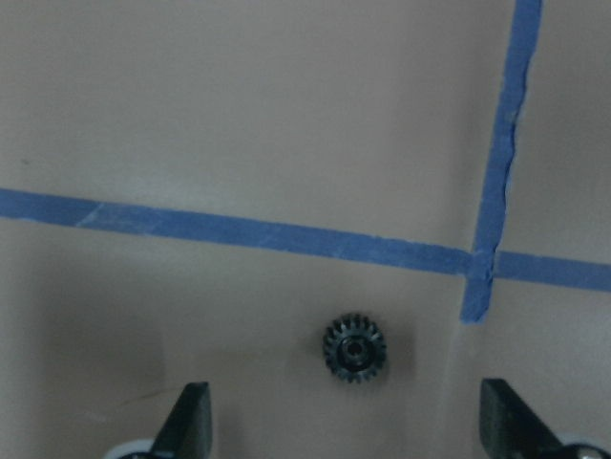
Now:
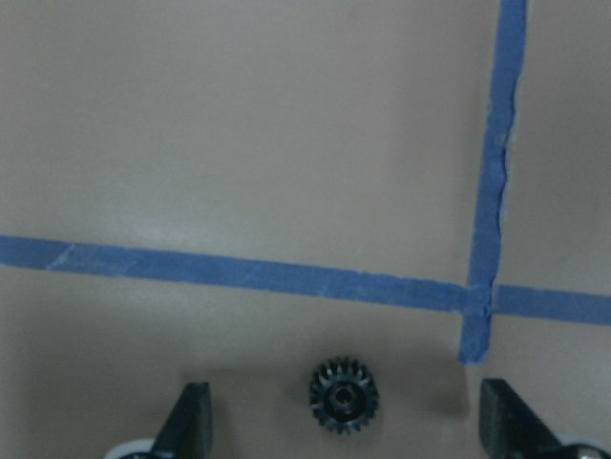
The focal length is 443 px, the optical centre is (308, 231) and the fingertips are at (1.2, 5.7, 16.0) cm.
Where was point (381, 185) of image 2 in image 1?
[394, 156]
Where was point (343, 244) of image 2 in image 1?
[358, 210]
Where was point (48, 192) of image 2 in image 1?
[79, 153]
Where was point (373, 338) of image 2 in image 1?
[384, 297]
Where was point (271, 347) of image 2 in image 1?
[288, 303]
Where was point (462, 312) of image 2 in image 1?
[466, 275]
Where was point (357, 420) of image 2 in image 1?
[367, 370]
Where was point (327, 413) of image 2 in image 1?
[340, 364]
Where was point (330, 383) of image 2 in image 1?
[343, 337]
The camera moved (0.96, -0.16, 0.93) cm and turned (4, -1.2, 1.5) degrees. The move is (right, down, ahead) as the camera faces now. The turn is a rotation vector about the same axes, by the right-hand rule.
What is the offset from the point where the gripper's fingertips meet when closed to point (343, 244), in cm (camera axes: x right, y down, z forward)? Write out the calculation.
In image 1: (358, 210)
Lens distortion: small
With the camera's turn undone = (358, 210) rotated by (-4, 1.2, -1.5) degrees = (367, 240)
Disparity in x = 367 - 343 = 24 px
Pixels from centre = 367 - 308 = 59 px
Depth = (focal length · move right - pixels from centre · move ahead) / disparity = (443 · 0.96 - 59 · 0.93) / 24 = (425.28 - 54.87) / 24 = 370.41 / 24 = 15.4 cm
Right of the camera = (x - centre x) · depth / focal length = (343 - 308) · 15.4 / 443 = 1.2 cm
Down from the camera = (y - centre y) · depth / focal length = (244 - 231) · 15.4 / 443 = 0.5 cm
Offset = (right, down, depth) - fingertips = (1.2, 0.5, 15.4) - (1.2, 5.7, 16.0) = (0.0, -5.2, -0.6) cm
Between the fingers? no
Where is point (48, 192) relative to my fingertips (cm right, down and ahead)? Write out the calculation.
In image 1: (79, 153)
Lens distortion: small
With the camera's turn undone = (79, 153) rotated by (-4, 1.2, -1.5) degrees = (91, 191)
Disparity in x = 91 - 48 = 43 px
Pixels from centre = 91 - 308 = -217 px
Depth = (focal length · move right - pixels from centre · move ahead) / disparity = (443 · 0.96 - (-217) · 0.93) / 43 = (425.28 - (-201.81)) / 43 = 627.09 / 43 = 14.6 cm
Right of the camera = (x - centre x) · depth / focal length = (48 - 308) · 14.6 / 443 = -8.6 cm
Down from the camera = (y - centre y) · depth / focal length = (192 - 231) · 14.6 / 443 = -1.3 cm
Offset = (right, down, depth) - fingertips = (-8.6, -1.3, 14.6) - (1.2, 5.7, 16.0) = (-9.8, -7.0, -1.4) cm
Between the fingers? no
